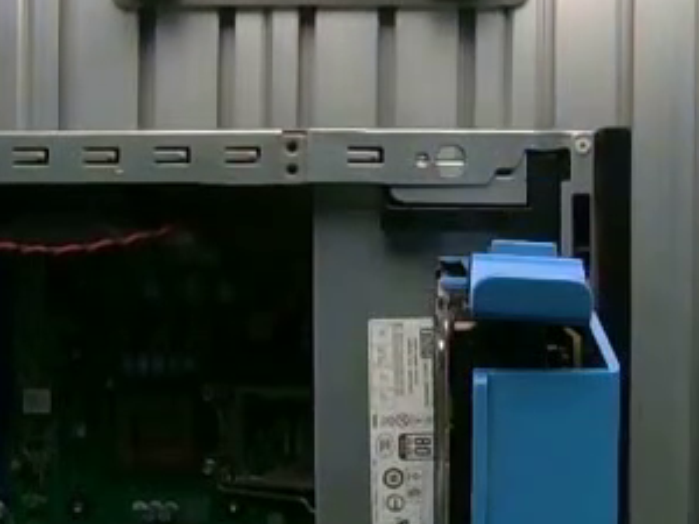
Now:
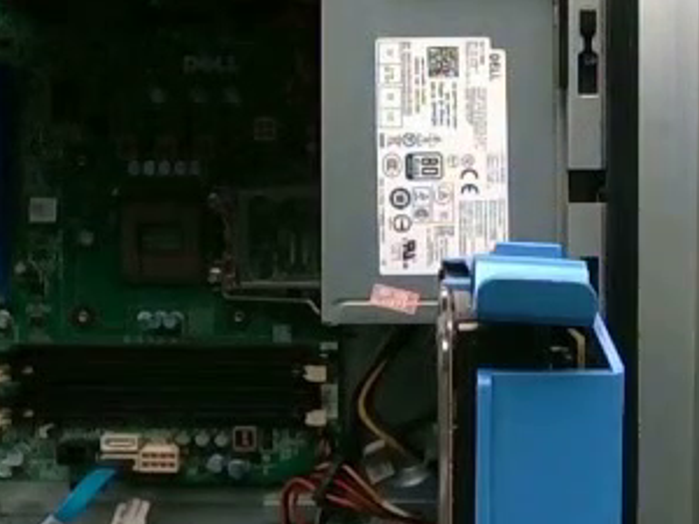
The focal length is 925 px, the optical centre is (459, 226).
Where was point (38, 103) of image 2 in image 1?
[31, 295]
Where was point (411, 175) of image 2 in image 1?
[404, 455]
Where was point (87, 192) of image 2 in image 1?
[81, 384]
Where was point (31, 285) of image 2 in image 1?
[26, 476]
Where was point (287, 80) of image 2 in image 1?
[281, 275]
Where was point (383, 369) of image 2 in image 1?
out of view
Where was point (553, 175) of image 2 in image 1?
hidden
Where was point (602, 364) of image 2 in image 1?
on the gripper
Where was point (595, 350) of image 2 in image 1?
on the gripper
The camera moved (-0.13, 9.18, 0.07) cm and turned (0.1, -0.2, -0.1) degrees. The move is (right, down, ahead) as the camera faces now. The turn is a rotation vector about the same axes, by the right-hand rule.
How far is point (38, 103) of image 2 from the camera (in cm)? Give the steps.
Same point in image 1: (31, 295)
Lens distortion: small
Without the rotation = (31, 295) rotated by (-0.1, 0.2, 0.1) degrees = (35, 296)
Disparity in y = 296 − 103 = 193 px
Pixels from centre = 296 − 226 = 70 px
Depth = (focal length × move down − pixels from centre × move ahead) ÷ disparity = (925 × 9.18 − 70 × 0.07) ÷ 193 = (8491.5 − 4.9) ÷ 193 = 8486.6 ÷ 193 = 44.0 cm
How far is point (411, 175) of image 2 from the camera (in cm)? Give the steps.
Same point in image 1: (404, 455)
Lens distortion: small
Without the rotation = (404, 455) rotated by (-0.1, 0.2, 0.1) degrees = (407, 457)
Disparity in y = 457 − 175 = 282 px
Pixels from centre = 457 − 226 = 231 px
Depth = (focal length × move down − pixels from centre × move ahead) ÷ disparity = (925 × 9.18 − 231 × 0.07) ÷ 282 = (8491.5 − 16.17) ÷ 282 = 8475.33 ÷ 282 = 30.1 cm
